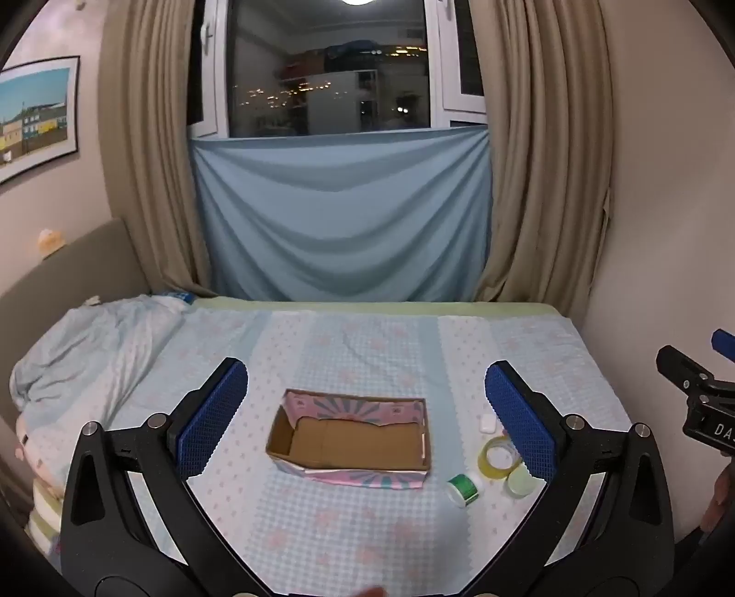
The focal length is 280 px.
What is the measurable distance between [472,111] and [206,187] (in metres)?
1.162

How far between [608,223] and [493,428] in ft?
2.762

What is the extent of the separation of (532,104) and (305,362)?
1.070 metres

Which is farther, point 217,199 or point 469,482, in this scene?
point 217,199

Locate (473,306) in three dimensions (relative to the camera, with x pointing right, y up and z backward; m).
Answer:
(0.388, -0.089, -0.988)

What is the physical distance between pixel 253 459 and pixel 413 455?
1.194ft

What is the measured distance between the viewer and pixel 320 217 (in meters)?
1.127

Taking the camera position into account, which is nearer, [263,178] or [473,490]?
[473,490]

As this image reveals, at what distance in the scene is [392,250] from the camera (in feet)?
3.860

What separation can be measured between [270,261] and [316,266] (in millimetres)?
218

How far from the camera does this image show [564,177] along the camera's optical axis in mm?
747

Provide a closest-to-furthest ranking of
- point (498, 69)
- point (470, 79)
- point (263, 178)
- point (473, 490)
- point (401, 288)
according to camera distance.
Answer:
point (473, 490)
point (498, 69)
point (470, 79)
point (263, 178)
point (401, 288)

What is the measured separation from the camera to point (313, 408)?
60.9 cm

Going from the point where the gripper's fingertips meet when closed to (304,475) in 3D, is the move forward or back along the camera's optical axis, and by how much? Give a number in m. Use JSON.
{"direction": "forward", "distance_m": 0.350}

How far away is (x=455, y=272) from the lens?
1.203 m

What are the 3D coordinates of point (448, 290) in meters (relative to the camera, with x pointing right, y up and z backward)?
(0.366, -0.035, -1.247)

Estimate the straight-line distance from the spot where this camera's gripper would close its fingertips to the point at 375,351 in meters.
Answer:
0.720

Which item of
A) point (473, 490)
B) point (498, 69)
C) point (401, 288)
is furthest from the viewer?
point (401, 288)

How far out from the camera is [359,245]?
1176 mm

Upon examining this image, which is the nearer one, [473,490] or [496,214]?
[473,490]

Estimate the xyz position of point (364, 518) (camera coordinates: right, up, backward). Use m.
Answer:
(-0.006, -0.460, -0.408)

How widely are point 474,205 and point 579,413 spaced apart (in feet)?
2.787

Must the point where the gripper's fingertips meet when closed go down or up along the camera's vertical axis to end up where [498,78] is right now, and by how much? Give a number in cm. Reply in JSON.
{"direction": "up", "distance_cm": 69.8}

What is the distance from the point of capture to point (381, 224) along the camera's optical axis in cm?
112.5

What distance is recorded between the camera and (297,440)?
0.572 m

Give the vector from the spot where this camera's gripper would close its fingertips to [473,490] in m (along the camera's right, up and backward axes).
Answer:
(0.202, -0.362, -0.272)

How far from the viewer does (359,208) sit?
1098mm
